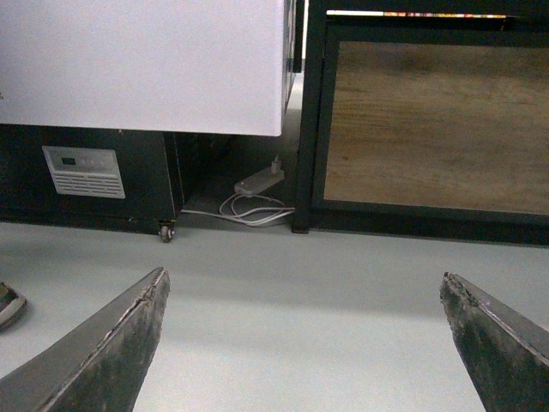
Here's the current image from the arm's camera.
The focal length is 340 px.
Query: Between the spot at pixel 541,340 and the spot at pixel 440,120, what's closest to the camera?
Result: the spot at pixel 541,340
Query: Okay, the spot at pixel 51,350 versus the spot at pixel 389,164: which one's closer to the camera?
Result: the spot at pixel 51,350
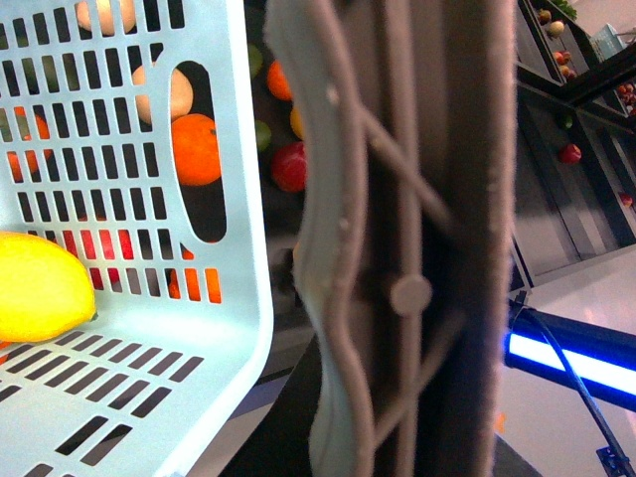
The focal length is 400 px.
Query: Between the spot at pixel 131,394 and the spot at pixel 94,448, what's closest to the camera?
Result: the spot at pixel 94,448
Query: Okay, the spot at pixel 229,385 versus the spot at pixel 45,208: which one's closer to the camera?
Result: the spot at pixel 229,385
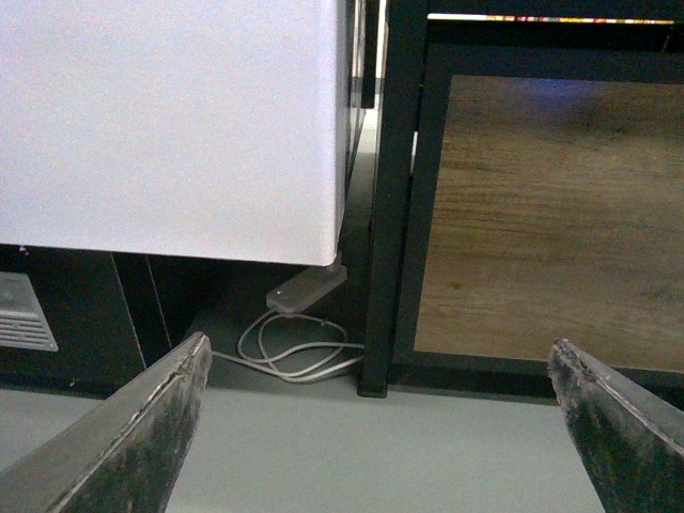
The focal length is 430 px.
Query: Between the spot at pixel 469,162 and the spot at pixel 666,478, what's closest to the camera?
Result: the spot at pixel 666,478
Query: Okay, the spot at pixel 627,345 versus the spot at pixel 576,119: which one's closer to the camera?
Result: the spot at pixel 576,119
